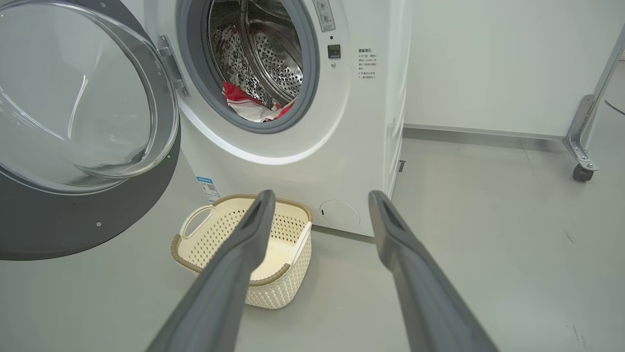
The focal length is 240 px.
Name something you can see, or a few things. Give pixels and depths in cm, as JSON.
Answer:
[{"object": "caster", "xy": [581, 171], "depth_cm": 69.8}, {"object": "basket", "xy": [273, 294], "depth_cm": 43.8}]

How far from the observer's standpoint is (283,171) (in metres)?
0.57

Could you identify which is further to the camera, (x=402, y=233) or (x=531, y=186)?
(x=531, y=186)

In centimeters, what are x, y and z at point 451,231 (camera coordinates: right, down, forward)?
(36.2, 15.0, 61.9)

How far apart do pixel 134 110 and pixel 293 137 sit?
1.068 ft

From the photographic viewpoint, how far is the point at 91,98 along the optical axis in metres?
0.41

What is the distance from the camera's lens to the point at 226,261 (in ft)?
0.22

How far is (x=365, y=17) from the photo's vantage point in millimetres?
338

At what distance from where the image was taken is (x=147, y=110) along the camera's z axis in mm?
494

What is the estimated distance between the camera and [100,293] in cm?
58.2

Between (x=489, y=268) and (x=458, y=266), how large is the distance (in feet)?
0.21

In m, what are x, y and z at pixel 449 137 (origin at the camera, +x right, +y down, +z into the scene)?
(0.578, -0.156, 1.002)

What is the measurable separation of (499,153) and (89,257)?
1404 mm

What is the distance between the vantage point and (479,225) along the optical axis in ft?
2.05

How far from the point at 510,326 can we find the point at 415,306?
0.55m

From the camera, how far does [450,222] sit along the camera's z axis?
644 millimetres

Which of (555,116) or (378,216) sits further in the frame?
(555,116)
